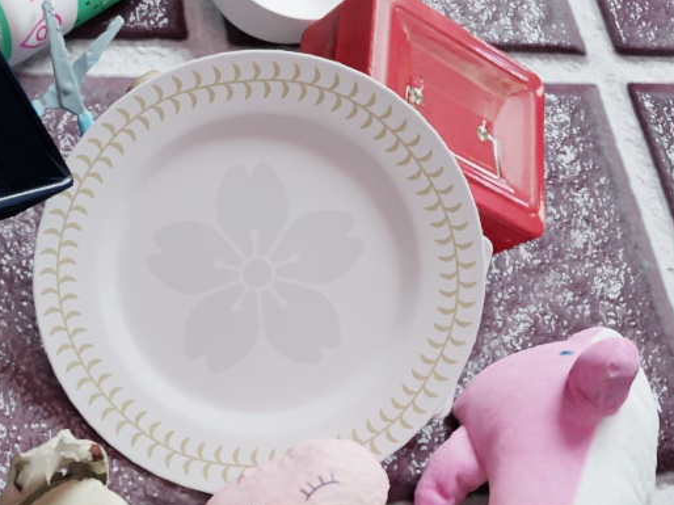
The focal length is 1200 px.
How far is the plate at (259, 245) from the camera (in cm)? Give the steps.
Edges: (32, 265), (490, 265)
Actual size: about 24.7 cm
Apparent size = 490 - 32 = 458 px
Depth = focal length * actual size / apparent size = 1200 * 24.7 / 458 = 64.7 cm
